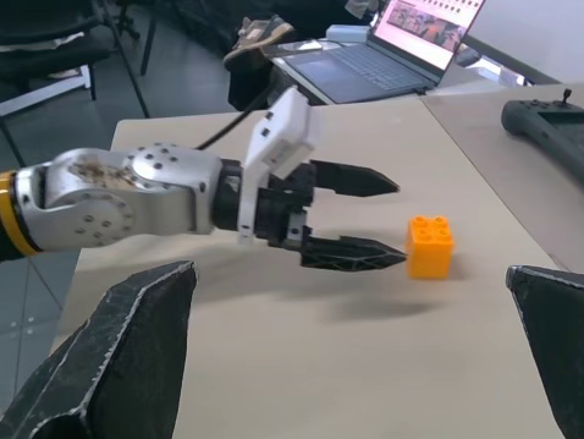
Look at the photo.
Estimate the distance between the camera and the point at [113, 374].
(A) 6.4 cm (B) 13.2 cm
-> (A) 6.4 cm
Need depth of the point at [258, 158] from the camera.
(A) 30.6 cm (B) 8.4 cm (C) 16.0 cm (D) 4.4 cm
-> (A) 30.6 cm
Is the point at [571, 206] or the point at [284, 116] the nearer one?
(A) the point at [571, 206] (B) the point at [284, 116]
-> (B) the point at [284, 116]
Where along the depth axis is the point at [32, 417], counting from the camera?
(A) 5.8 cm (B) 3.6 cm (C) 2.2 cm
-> (A) 5.8 cm
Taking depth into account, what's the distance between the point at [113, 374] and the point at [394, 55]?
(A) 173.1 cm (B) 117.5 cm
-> (B) 117.5 cm
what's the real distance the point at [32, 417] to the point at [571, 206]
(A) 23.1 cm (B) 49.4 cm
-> (B) 49.4 cm
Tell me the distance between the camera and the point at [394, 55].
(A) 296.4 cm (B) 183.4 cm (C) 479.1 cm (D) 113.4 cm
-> (D) 113.4 cm
